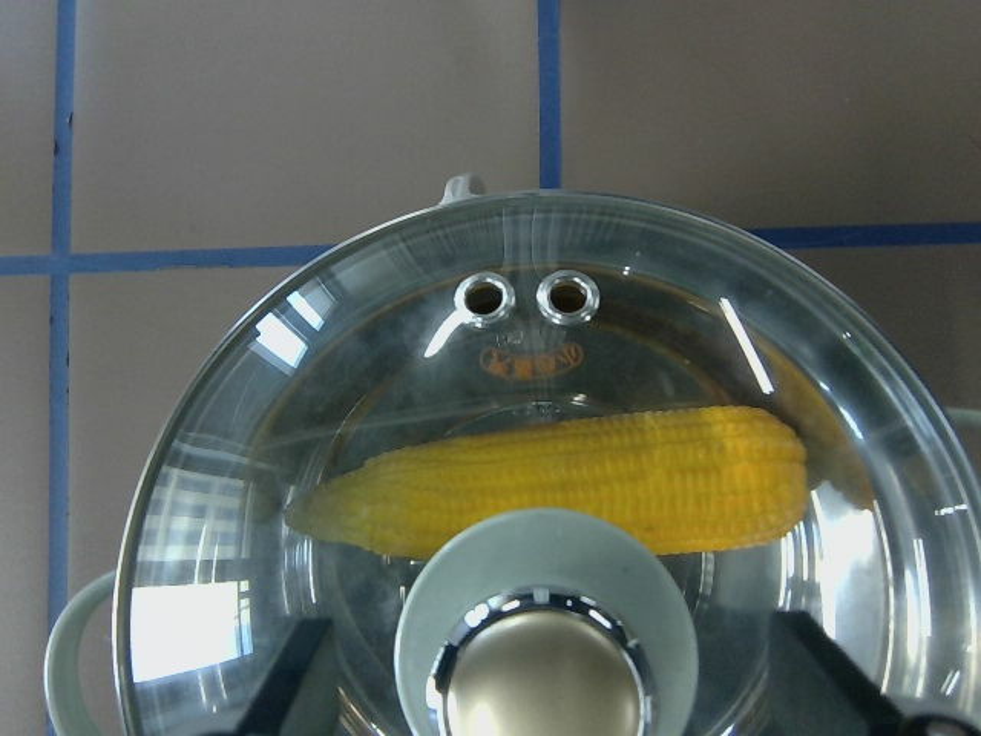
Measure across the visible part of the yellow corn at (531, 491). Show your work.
True size ≈ 17.1 cm
Edges: (289, 510), (803, 471)
Size in the image = √((803 - 289)² + (510 - 471)²) = 515 px
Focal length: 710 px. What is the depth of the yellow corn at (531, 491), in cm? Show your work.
Distance from the camera = focal length × true size / size in the image = 710 × 17.1 / 515 = 23.6 cm
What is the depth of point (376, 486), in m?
0.244
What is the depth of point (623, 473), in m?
0.232
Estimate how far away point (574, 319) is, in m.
0.231
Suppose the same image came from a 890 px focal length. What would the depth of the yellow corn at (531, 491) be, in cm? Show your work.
Distance from the camera = focal length × true size / size in the image = 890 × 17.1 / 515 = 29.6 cm
